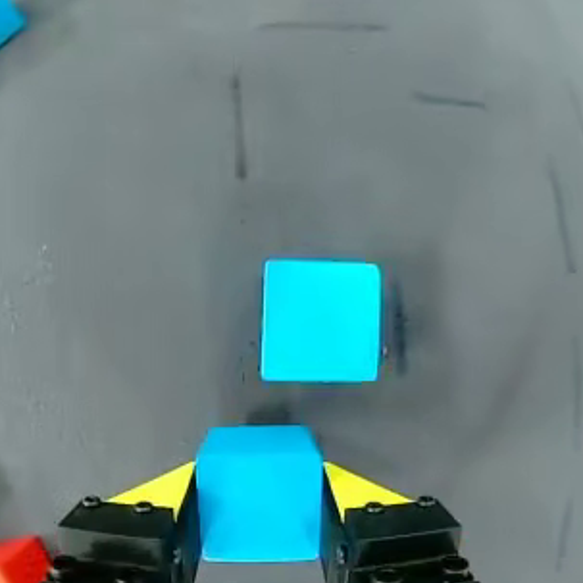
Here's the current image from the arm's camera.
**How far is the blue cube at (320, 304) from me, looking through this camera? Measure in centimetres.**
9.8 centimetres

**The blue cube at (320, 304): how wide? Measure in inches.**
1.1 inches

